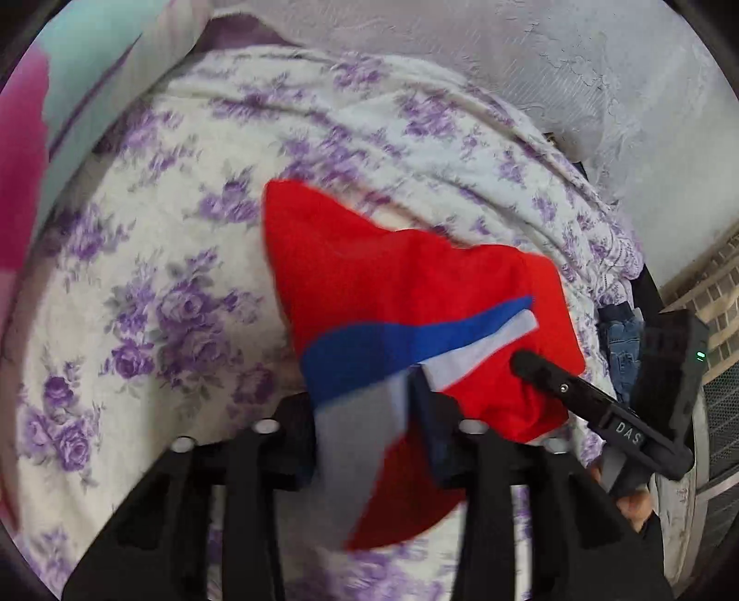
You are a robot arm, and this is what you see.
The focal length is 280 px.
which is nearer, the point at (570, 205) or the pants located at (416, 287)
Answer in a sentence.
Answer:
It's the pants located at (416, 287).
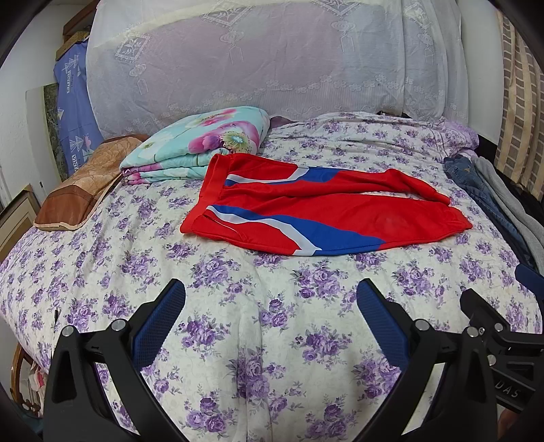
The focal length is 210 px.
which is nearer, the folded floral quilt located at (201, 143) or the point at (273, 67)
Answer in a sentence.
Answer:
It's the folded floral quilt located at (201, 143).
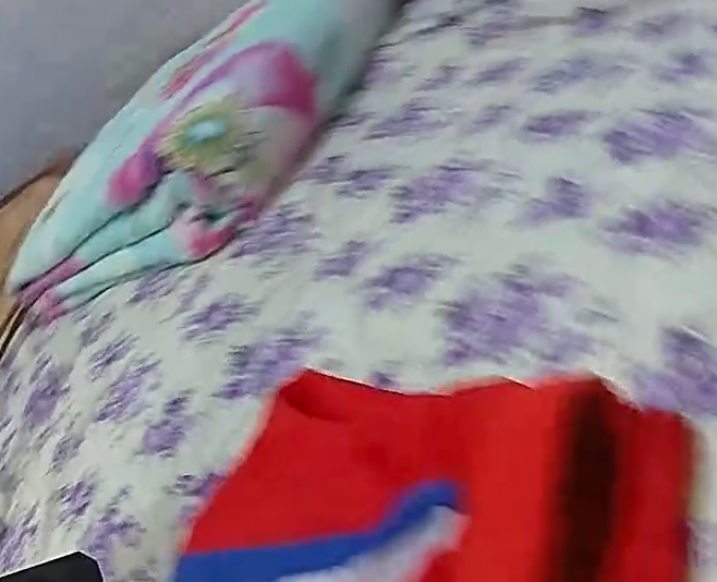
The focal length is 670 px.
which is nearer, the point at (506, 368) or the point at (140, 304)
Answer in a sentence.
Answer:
It's the point at (506, 368).
